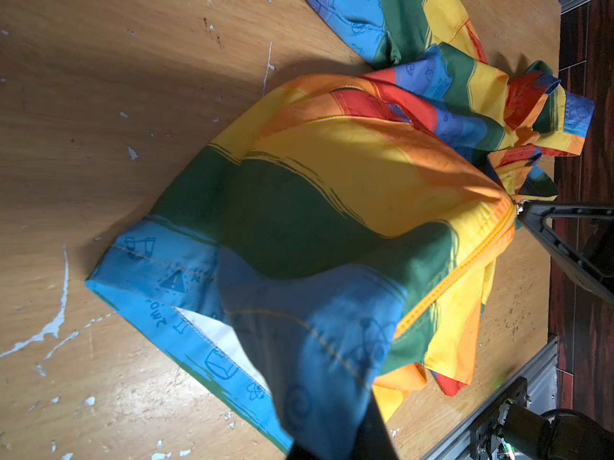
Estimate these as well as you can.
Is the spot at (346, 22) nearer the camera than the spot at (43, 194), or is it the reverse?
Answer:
That's the spot at (43, 194).
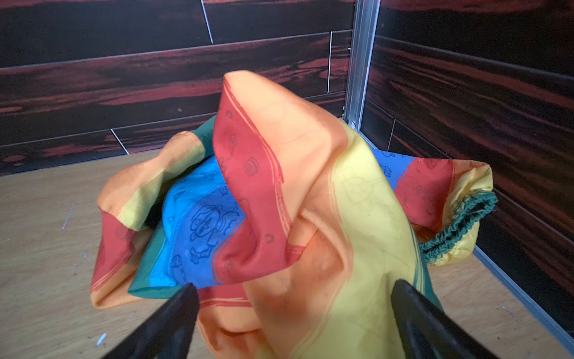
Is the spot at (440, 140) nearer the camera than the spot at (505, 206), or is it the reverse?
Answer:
That's the spot at (505, 206).
